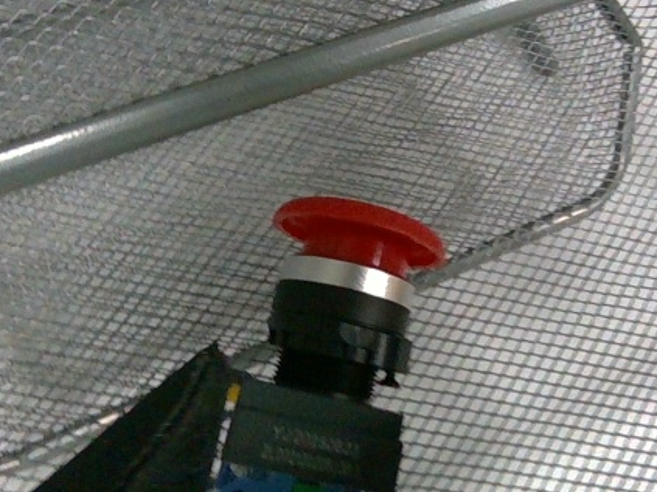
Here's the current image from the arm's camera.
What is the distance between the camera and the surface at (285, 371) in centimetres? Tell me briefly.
Close to 12.3 centimetres.
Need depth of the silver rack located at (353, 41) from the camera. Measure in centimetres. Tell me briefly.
It's 12.4 centimetres away.
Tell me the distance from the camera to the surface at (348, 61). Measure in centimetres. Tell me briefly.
Roughly 12.5 centimetres from the viewpoint.
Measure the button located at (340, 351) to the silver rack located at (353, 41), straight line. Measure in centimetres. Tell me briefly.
Around 6.2 centimetres, point to point.
